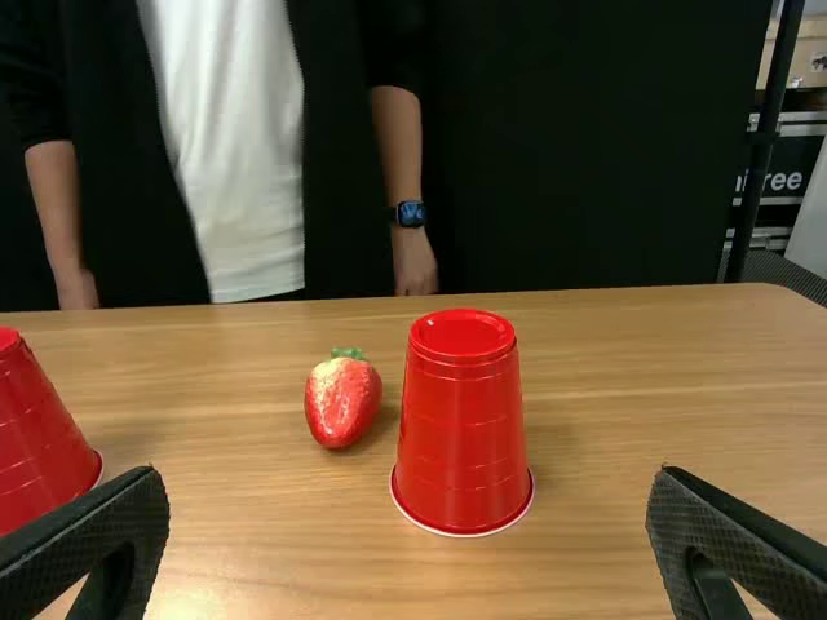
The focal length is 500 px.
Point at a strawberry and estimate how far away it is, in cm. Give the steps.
Pixel: (343, 399)
Endpoints: (305, 399), (381, 399)
Apparent span = 381 − 305 = 76 px
Actual span ≈ 5.9 cm
Depth = focal length × actual span / apparent span = 500 × 5.9 / 76 = 38.8 cm
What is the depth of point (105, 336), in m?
0.58
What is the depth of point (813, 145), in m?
2.13
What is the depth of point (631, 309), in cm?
58.3
